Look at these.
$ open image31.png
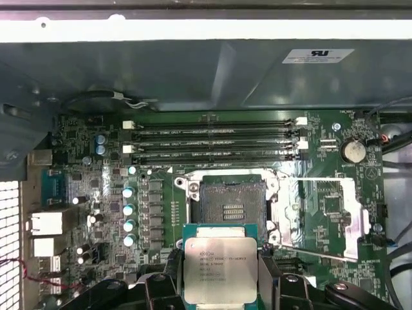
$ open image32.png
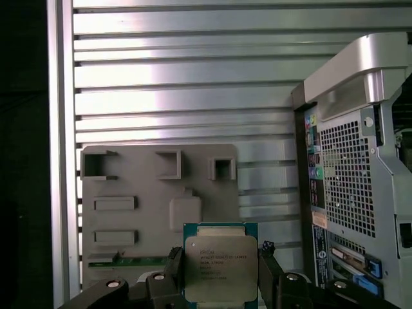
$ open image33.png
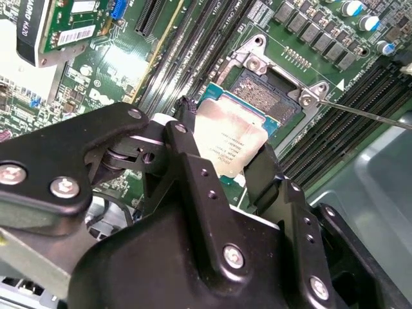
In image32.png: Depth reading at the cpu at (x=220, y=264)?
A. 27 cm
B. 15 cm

B.

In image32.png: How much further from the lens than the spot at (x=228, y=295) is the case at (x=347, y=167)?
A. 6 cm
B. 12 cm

B.

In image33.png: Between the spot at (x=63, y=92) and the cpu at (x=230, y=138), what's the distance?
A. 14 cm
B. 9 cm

A.

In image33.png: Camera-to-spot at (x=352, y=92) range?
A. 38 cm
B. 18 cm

B.

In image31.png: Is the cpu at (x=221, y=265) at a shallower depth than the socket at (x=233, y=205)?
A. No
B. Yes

B.

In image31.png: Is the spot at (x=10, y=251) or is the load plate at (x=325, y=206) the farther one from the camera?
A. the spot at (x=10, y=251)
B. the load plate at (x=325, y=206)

B.

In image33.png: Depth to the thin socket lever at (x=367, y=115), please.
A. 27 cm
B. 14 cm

B.

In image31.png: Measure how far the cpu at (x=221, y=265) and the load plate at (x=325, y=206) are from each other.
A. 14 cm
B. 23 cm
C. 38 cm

A.

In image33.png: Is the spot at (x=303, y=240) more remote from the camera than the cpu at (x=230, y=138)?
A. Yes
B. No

B.

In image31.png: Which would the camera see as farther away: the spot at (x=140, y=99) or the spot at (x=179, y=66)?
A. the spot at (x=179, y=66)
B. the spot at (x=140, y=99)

B.

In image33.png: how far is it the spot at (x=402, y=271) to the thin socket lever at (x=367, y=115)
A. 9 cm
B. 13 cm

A.

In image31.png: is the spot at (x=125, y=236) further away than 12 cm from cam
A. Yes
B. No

A.

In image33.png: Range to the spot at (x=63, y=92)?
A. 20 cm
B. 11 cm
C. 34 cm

A.

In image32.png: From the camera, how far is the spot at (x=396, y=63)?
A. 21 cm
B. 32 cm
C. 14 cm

A.

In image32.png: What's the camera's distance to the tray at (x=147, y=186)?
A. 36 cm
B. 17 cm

A.

